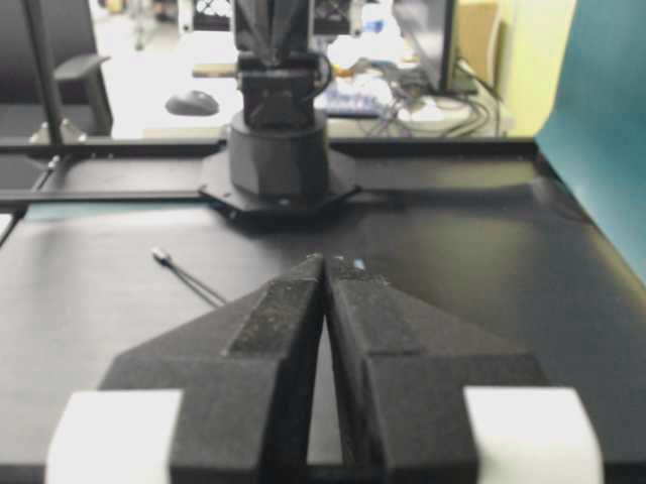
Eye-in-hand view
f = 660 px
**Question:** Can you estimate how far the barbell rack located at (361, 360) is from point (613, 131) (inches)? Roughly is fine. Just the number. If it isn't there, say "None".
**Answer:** None

